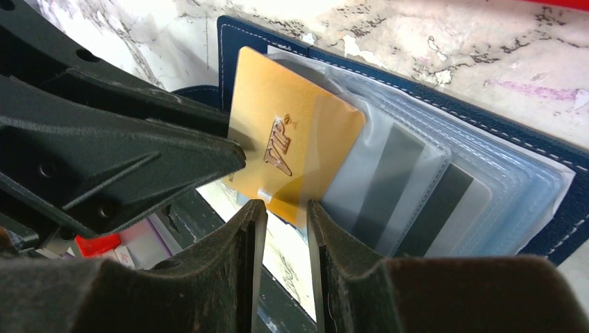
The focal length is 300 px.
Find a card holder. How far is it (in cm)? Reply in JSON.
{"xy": [563, 235], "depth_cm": 8.7}
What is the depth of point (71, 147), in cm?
11.8
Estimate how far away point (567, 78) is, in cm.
7.3
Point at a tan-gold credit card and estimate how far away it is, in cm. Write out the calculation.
Position in the image: (295, 127)
Endpoints: (230, 111), (335, 172)
Span in the image = √((335 - 230)² + (172 - 111)²) = 121 px
Real span ≈ 5.5 cm
Distance = focal length · real span / span in the image = 300 · 5.5 / 121 = 13.6 cm
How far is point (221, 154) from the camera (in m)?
0.130
